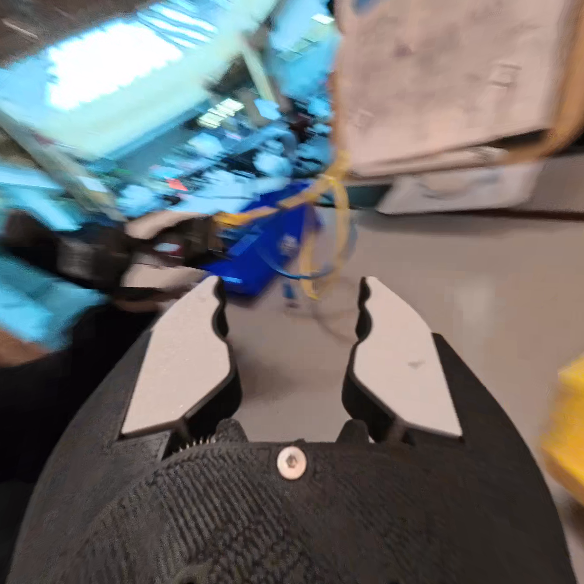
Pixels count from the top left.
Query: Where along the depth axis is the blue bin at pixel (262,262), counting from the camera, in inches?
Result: About 18.9 inches.
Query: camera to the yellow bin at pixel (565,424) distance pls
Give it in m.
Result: About 0.126 metres from the camera.
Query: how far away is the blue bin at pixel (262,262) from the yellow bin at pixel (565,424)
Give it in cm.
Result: Just about 42.6 centimetres.
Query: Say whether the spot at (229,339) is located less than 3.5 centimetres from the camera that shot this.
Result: Nope
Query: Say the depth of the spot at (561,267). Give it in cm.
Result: About 26.4 centimetres from the camera.
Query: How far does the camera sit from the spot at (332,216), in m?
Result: Somewhere near 0.611 metres.
